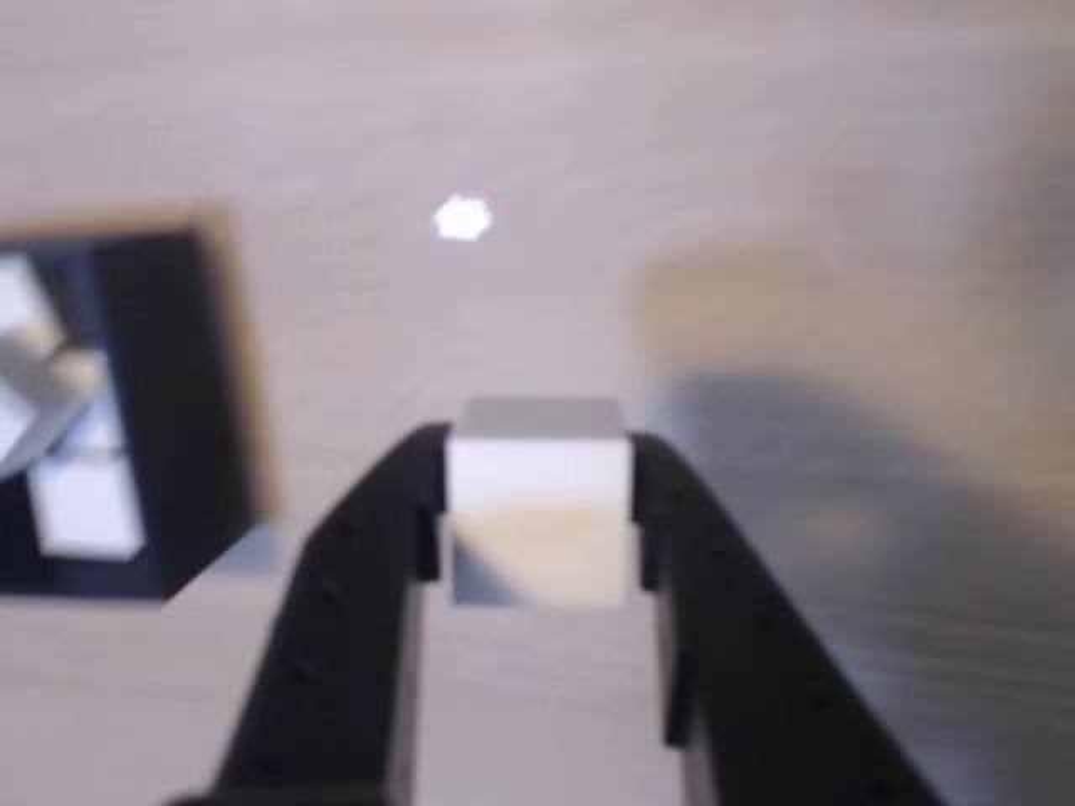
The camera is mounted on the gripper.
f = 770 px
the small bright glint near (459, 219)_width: 0.6 inches
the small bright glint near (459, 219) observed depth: 7.5 inches
